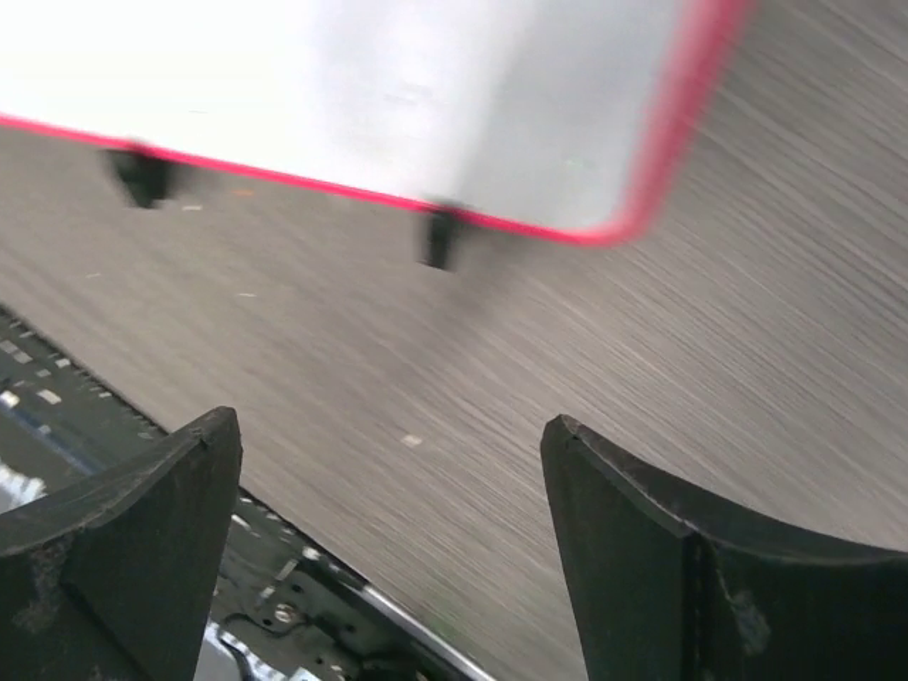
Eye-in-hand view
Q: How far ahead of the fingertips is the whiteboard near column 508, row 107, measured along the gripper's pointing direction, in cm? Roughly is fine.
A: Still 8 cm.
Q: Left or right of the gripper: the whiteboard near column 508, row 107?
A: Hmm, right.
